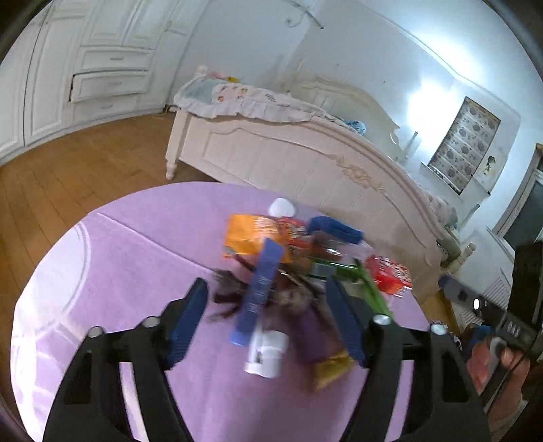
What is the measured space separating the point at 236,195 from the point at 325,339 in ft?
0.760

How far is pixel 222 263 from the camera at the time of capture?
214 millimetres

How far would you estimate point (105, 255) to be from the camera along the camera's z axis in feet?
0.488

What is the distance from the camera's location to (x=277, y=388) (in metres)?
0.138

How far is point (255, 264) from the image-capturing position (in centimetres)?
22.0

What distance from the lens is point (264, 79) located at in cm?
235.8

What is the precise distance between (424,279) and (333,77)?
2.628 meters

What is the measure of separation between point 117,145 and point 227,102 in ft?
3.446

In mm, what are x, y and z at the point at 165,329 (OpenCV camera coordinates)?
(-39, 39, 67)

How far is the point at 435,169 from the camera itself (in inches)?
84.00

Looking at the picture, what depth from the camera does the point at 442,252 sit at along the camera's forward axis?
3.106 feet

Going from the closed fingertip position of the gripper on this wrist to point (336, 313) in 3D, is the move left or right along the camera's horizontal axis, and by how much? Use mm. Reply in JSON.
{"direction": "right", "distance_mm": 35}

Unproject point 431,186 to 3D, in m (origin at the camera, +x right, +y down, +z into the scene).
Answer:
(2.277, -0.559, 2.198)

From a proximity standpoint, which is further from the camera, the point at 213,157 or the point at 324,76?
the point at 324,76

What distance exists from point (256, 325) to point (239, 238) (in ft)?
0.332

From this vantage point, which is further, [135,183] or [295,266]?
[135,183]

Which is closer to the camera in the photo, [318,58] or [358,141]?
[358,141]

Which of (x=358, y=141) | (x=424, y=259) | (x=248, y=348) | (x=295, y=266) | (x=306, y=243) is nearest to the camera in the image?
(x=248, y=348)

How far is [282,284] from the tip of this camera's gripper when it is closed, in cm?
6.5

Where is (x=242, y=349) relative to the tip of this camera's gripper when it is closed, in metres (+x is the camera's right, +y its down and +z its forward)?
(-0.021, 0.068, 0.025)

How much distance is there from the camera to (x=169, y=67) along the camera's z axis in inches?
63.30

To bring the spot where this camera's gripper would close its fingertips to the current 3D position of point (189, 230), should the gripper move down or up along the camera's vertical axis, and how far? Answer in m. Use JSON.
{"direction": "up", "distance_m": 0.031}

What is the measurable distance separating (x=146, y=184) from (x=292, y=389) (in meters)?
1.241

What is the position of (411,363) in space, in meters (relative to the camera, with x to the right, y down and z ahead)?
(0.213, 0.200, 0.202)

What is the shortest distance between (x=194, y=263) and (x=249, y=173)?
2.998ft

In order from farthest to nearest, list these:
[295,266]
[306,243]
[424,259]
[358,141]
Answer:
[424,259], [358,141], [306,243], [295,266]

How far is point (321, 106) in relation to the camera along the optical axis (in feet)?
7.966
